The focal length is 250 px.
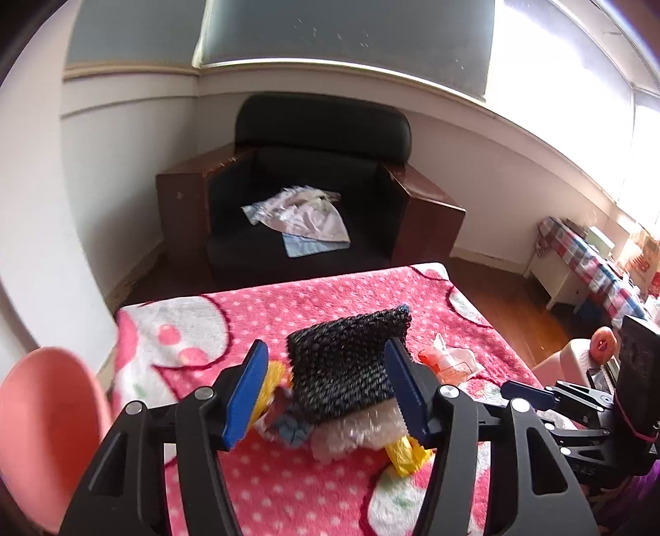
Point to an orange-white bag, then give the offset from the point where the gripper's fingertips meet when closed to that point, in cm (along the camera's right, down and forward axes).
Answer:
(447,363), offset (12.9, 5.5, 11.1)

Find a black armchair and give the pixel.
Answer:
(314,173)

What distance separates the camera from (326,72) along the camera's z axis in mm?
930

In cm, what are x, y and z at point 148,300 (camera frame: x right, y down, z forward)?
(-78.4, 9.2, 90.7)

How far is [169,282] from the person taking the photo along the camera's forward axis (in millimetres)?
1018

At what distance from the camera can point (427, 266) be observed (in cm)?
43.4

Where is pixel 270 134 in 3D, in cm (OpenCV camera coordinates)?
(-25.8, -64.9, 98.3)

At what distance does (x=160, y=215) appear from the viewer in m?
0.649

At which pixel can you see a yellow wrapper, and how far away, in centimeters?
(406, 452), 17.6 centimeters

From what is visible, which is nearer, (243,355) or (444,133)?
(243,355)

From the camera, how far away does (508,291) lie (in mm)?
1350

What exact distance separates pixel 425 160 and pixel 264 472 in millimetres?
1418

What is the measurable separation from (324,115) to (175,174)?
71.2 cm

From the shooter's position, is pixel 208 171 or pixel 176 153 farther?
pixel 176 153

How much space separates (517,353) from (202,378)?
130.3cm

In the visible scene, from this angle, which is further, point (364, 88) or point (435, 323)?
point (364, 88)

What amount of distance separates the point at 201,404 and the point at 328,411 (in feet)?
0.314

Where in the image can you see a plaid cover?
(585, 259)

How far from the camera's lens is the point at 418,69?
0.888 meters

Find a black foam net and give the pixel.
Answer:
[347,367]

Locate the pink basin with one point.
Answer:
(45,432)

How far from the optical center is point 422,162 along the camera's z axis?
1.193 m

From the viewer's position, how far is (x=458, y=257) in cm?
156.0
